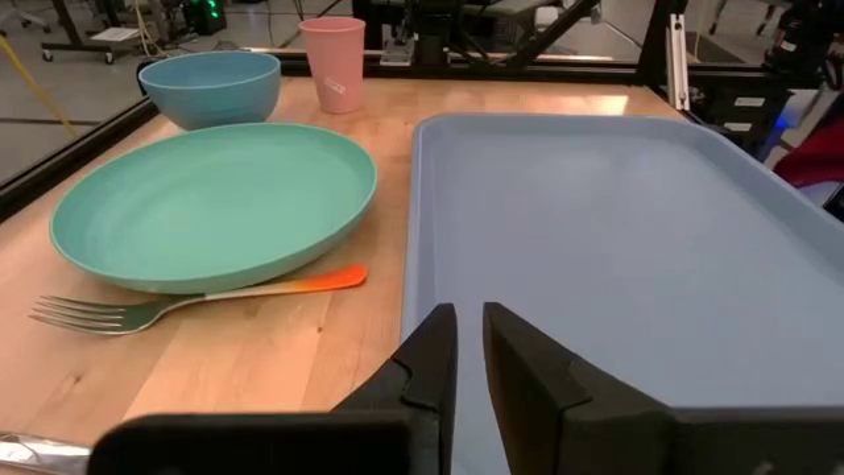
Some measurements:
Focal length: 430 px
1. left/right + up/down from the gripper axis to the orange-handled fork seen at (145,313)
Left: 20.4 cm, then down: 9.0 cm.
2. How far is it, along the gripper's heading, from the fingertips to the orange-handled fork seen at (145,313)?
16.0 cm.
